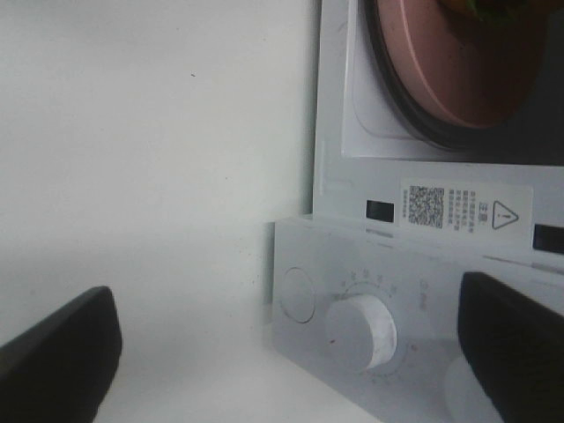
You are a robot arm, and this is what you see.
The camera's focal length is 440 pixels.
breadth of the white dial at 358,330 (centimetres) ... 3.8
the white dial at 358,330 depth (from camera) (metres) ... 0.223
